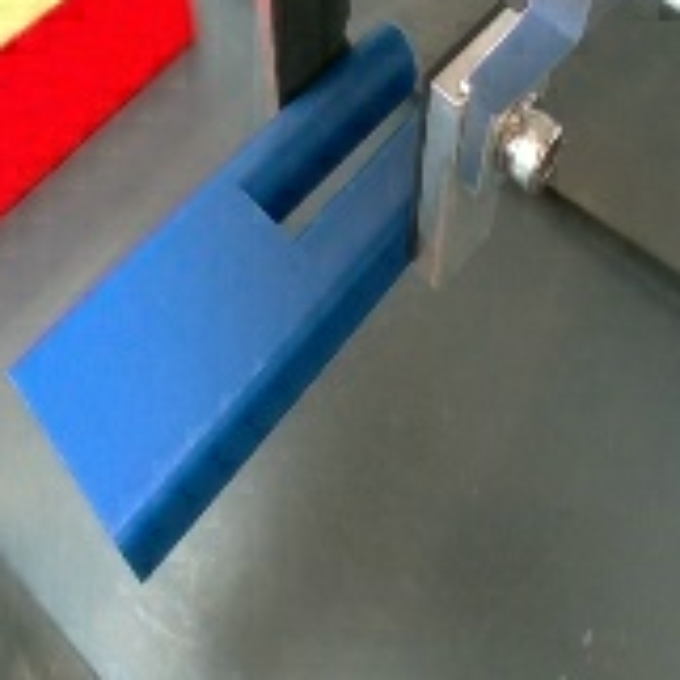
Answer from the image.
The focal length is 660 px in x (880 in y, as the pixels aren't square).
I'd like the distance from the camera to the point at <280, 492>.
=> around 21.6 centimeters
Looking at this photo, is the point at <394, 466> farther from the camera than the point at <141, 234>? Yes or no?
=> no
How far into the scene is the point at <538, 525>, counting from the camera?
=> around 21.4 centimeters
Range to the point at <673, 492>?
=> around 22.0 centimeters
